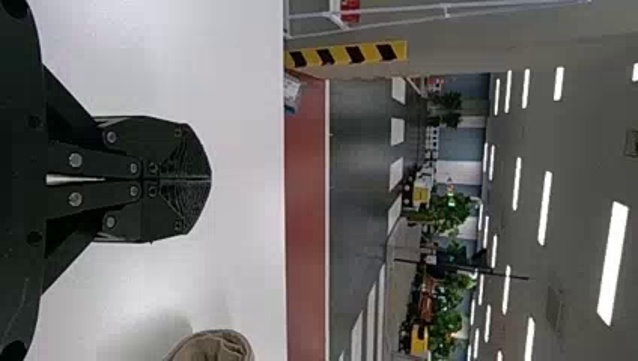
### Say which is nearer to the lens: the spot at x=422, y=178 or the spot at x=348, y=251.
The spot at x=348, y=251.

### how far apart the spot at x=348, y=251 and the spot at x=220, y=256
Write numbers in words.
Three hundred eighty centimetres.

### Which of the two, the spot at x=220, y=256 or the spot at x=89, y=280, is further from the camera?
The spot at x=220, y=256.

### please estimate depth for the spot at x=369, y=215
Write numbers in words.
Five hundred five centimetres.

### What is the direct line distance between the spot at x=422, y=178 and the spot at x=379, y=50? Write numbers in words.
Seven hundred fifty-two centimetres.

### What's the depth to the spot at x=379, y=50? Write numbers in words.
One hundred ninety centimetres.

